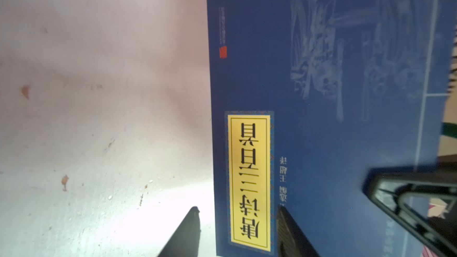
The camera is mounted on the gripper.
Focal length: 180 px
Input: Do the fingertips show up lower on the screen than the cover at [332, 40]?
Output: Yep
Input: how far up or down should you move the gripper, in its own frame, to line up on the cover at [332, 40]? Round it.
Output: Up 0.08 meters
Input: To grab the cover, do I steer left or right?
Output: Right
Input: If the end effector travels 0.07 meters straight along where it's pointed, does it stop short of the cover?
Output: Nope
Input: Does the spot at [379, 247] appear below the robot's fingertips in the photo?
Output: Yep
